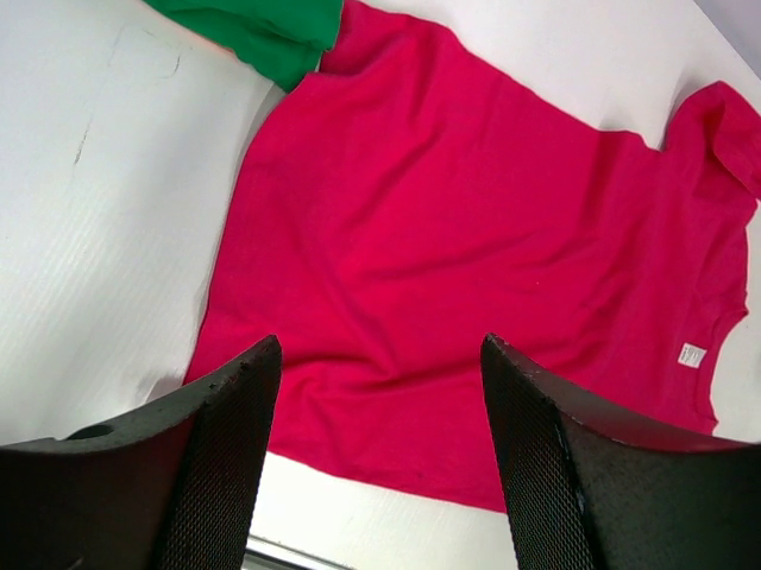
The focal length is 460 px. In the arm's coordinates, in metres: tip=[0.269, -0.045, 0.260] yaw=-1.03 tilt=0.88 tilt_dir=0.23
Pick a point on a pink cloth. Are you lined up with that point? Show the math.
Pink cloth: at (421, 208)
Where the gripper would land if it went straight down: (280, 288)
Offset right in the image ≈ 0.126 m
Offset up in the image ≈ 0.068 m
Image right, in the arm's axes = (cos(yaw), sin(yaw)) = (cos(-1.03), sin(-1.03)) = (0.515, -0.857)
Image up, in the arm's axes = (-sin(yaw), cos(yaw)) = (0.857, 0.515)
Move = offset right × image right + offset up × image up = 0.126 × (0.515, -0.857) + 0.068 × (0.857, 0.515) = (0.123, -0.073) m
Goal = tip + move = (0.269, -0.045) + (0.123, -0.073) = (0.392, -0.118) m
Length of the move = √(0.123² + (-0.073)²) = 0.143 m
Lined up (within 0.02 m)? 0.143 ≥ 0.02, so no
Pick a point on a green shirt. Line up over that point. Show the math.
Green shirt: at (281, 36)
Where the gripper would land if it went straight down: (280, 288)
Offset right in the image ≈ 0.001 m
Offset up in the image ≈ 0.188 m
Image right, in the arm's axes = (cos(yaw), sin(yaw)) = (cos(-1.03), sin(-1.03)) = (0.515, -0.857)
Image up, in the arm's axes = (-sin(yaw), cos(yaw)) = (0.857, 0.515)
Move = offset right × image right + offset up × image up = 0.001 × (0.515, -0.857) + 0.188 × (0.857, 0.515) = (0.162, 0.096) m
Goal = tip + move = (0.269, -0.045) + (0.162, 0.096) = (0.431, 0.051) m
Length of the move = √(0.162² + 0.096²) = 0.188 m
Already lined up (within 0.02 m)? 0.188 ≥ 0.02, so no
